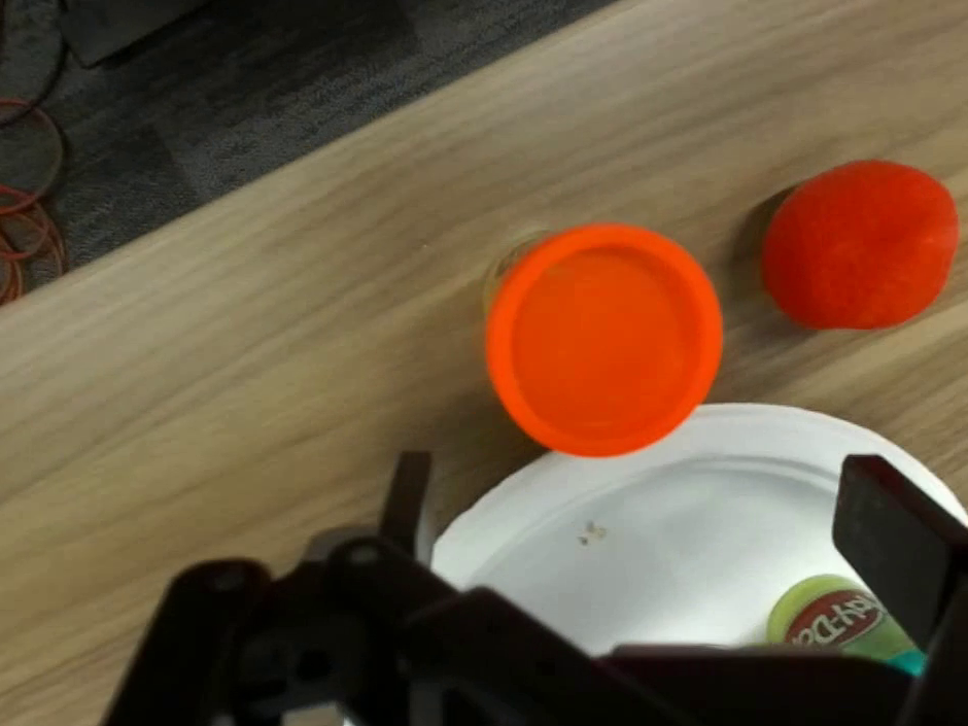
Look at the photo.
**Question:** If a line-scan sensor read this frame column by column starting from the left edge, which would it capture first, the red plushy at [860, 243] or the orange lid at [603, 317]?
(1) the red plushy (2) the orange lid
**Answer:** 2

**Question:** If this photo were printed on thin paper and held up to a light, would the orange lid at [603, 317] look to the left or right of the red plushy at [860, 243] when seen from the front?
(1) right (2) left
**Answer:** 2

